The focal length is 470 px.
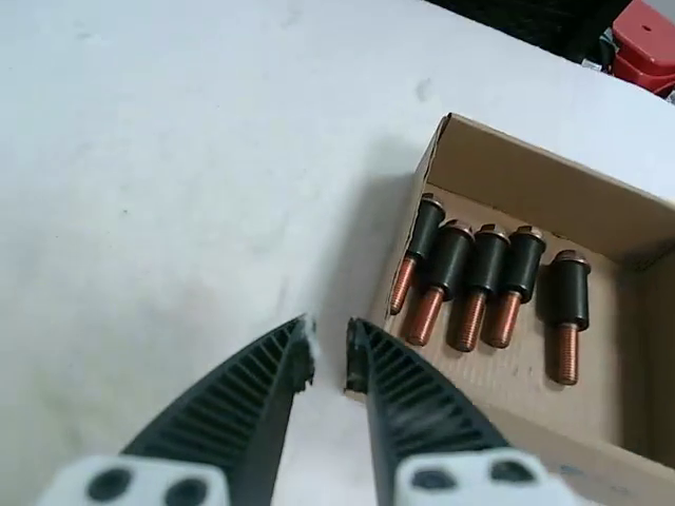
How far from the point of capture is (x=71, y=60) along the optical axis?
0.254m

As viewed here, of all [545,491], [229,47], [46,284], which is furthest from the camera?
[229,47]

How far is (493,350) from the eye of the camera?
0.233 metres

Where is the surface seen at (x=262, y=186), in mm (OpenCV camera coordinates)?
(-43, -34, 240)

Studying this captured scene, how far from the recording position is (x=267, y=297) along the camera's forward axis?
0.689 feet

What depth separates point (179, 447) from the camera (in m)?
0.085

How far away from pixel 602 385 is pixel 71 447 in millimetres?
233

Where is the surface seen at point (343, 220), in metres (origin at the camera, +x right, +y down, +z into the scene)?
(-0.002, -0.017, 0.240)

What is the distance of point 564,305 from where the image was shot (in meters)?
0.238

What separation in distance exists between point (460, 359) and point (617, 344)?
0.090 metres

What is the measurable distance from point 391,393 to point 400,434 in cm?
1.3

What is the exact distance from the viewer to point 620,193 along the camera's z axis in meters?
0.243

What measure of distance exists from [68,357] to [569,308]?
22.2 cm

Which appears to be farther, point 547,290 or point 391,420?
point 547,290

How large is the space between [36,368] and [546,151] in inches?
9.66

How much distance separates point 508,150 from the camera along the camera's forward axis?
246 millimetres

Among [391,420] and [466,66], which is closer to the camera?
[391,420]

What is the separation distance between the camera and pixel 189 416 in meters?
0.093

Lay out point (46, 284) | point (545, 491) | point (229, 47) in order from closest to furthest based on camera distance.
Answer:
point (545, 491)
point (46, 284)
point (229, 47)

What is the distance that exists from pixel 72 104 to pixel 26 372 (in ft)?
0.445

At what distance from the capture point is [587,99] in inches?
14.10

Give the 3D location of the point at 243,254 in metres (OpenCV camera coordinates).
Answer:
(-0.048, 0.000, 0.218)
